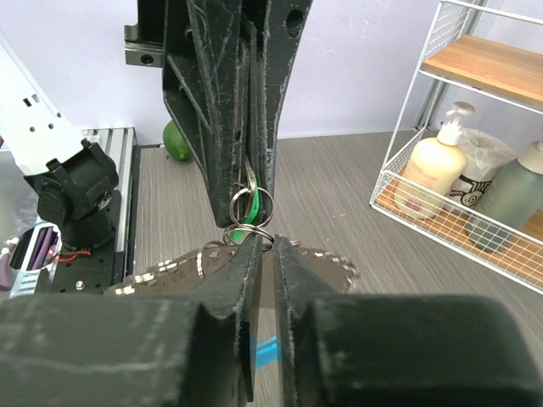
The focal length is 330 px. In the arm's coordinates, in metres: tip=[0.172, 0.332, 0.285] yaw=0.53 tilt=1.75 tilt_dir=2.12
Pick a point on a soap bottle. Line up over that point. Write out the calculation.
Soap bottle: pixel (436, 163)
Going straight down, the gripper lands at: (266, 243)
Error right in the image ≈ 0.253 m
Error up in the image ≈ 0.305 m
Image right, in the arm's axes = (cos(yaw), sin(yaw)) = (cos(0.53), sin(0.53)) = (0.863, 0.506)
Image up, in the arm's axes = (-sin(yaw), cos(yaw)) = (-0.506, 0.863)
Move = error right × image right + error up × image up = 0.253 × (0.863, 0.506) + 0.305 × (-0.506, 0.863) = (0.064, 0.391) m
Target = tip + move = (0.172, 0.332) + (0.064, 0.391) = (0.236, 0.723) m
Length of the move = √(0.064² + 0.391²) = 0.396 m
Lined up before moving (within 0.02 m)? 0.396 ≥ 0.02, so no
